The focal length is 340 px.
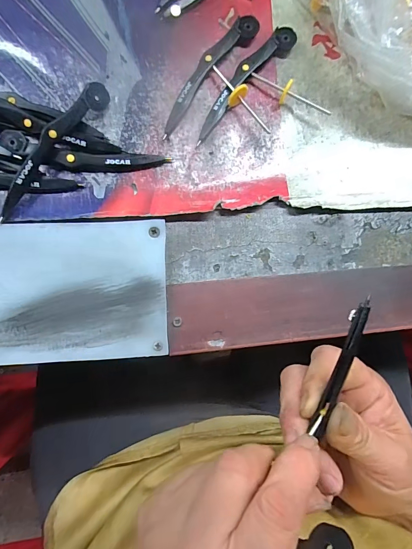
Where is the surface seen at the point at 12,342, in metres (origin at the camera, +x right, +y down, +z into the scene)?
(-0.128, 0.045, 0.226)

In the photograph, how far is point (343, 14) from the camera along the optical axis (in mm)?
232

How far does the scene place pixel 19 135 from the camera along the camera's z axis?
0.239 meters

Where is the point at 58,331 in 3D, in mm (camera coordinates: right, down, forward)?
(-100, 38, 232)

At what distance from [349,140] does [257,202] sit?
9.2cm

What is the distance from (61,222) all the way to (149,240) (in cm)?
6.2

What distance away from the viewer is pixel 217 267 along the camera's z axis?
0.837 feet

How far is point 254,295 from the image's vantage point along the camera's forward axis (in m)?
0.254

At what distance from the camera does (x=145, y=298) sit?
0.786ft

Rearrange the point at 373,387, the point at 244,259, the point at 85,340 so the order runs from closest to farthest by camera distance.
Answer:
the point at 373,387
the point at 85,340
the point at 244,259

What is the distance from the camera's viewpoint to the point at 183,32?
262mm

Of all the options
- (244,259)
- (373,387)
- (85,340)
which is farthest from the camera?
(244,259)

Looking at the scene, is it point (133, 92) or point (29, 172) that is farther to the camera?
point (133, 92)

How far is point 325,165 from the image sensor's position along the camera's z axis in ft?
0.876

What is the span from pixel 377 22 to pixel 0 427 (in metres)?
0.675

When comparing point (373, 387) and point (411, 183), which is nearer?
point (373, 387)

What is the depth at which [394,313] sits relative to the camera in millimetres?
266

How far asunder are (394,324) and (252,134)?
7.19 inches

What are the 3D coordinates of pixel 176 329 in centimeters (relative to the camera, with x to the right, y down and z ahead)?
(-2.1, 3.9, 24.6)

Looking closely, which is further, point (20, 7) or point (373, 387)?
point (20, 7)

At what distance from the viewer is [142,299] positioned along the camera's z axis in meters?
0.239

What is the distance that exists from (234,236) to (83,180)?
0.383ft

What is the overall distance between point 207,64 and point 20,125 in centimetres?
14.1
